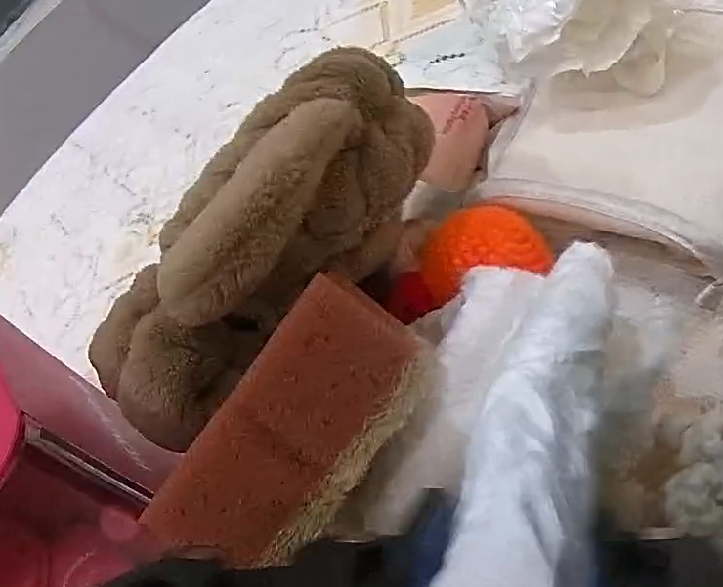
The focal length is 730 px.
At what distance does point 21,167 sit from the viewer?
63.05 inches

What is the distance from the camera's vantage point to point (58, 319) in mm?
387

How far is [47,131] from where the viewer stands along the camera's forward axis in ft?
5.267

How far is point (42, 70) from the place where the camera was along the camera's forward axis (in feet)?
5.049

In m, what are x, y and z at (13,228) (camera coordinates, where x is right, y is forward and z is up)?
(-0.265, 0.504, 0.051)

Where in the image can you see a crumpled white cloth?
[535, 402]

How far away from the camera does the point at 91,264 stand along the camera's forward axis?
40.0 centimetres

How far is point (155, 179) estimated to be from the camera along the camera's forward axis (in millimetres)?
414

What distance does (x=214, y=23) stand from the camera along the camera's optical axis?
0.516 metres

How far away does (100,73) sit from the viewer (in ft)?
5.317
